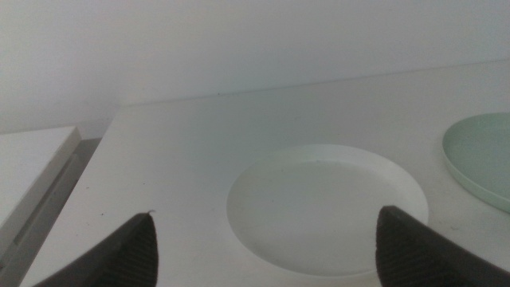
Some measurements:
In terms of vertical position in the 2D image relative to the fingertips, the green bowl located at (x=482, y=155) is further up.
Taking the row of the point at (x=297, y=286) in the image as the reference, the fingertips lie above it.
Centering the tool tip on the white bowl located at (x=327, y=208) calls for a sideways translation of 2.6 in right.
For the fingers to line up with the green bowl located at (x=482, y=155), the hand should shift 9.6 in right.
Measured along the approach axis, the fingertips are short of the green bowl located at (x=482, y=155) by 10.1 in.
